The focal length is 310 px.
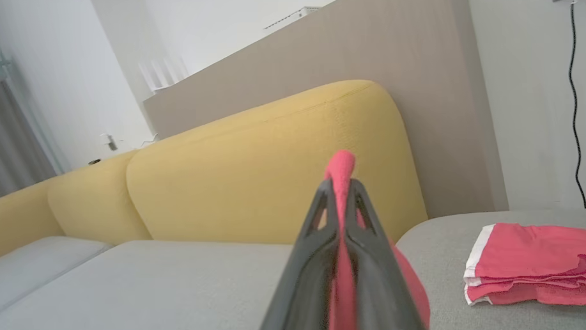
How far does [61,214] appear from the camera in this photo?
2042 millimetres

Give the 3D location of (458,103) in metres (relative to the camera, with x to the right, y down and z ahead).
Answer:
(0.420, -0.158, 0.742)

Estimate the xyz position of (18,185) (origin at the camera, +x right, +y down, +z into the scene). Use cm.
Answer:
(-220.5, 16.8, 276.9)

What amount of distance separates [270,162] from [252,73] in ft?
1.614

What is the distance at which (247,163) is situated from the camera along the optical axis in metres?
0.837

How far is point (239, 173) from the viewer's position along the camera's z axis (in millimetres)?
870

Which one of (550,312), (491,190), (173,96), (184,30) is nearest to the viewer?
(550,312)

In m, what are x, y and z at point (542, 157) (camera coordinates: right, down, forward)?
(0.781, -0.025, 0.868)

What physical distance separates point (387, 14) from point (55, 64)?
213.9 centimetres

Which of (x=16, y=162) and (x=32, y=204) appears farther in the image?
(x=16, y=162)

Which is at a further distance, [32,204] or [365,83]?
[32,204]

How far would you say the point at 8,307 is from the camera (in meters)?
1.090

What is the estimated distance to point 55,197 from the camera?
6.632 ft

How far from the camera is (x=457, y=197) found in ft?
2.734

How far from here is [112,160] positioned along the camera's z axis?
60.69 inches

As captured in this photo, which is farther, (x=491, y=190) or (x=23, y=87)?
(x=23, y=87)

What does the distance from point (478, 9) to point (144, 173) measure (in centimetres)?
126.8

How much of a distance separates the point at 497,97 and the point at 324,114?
62.0 cm

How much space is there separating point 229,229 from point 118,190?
2.239ft

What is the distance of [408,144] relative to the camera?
82.0 centimetres

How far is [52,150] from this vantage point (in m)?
2.785

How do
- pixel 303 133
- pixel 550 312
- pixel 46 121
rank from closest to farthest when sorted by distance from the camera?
pixel 550 312, pixel 303 133, pixel 46 121

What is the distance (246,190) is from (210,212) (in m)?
0.217
